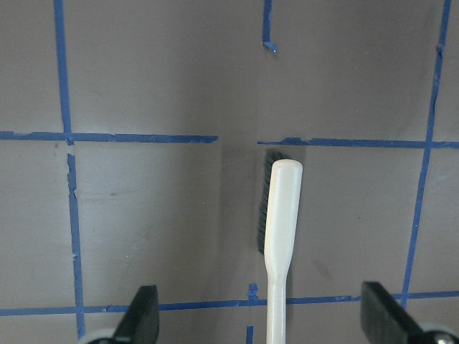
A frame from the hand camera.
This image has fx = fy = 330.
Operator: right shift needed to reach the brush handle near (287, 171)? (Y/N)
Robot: Y
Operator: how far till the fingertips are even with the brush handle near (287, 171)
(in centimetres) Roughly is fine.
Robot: Looking down the gripper's axis, the fingertips are behind the brush handle near (287, 171) by 25 cm.
